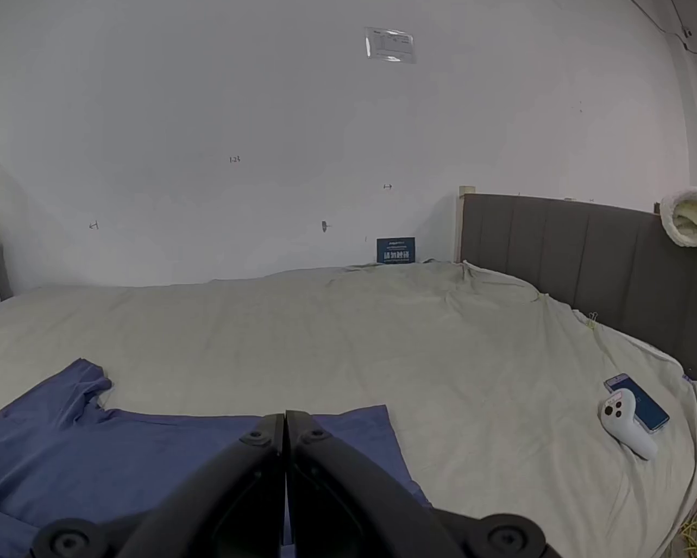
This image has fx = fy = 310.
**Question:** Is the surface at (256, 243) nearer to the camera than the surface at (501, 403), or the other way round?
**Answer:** The surface at (501, 403)

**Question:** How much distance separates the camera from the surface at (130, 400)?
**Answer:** 38.7 centimetres

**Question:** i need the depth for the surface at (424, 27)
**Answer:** 109.4 centimetres

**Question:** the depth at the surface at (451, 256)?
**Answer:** 139.5 centimetres

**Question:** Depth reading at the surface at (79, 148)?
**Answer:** 86.7 centimetres

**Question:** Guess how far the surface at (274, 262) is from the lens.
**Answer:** 120.7 centimetres

